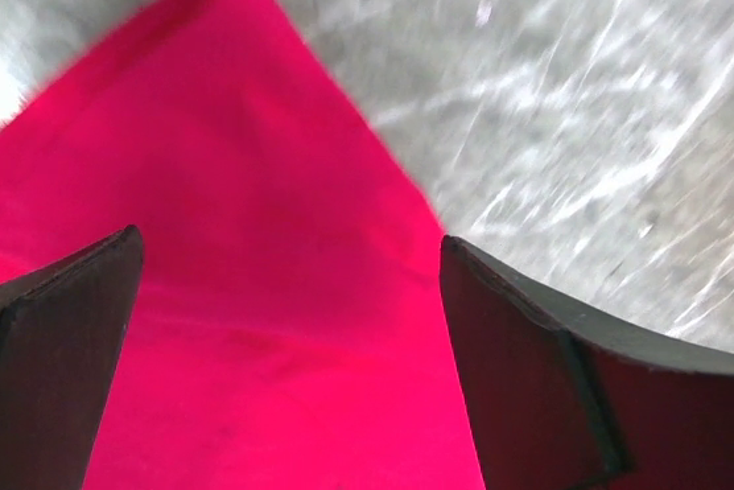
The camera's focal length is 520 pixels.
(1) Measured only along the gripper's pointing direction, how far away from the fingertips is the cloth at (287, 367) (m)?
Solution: 0.007
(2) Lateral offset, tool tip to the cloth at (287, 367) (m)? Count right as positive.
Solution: -0.005
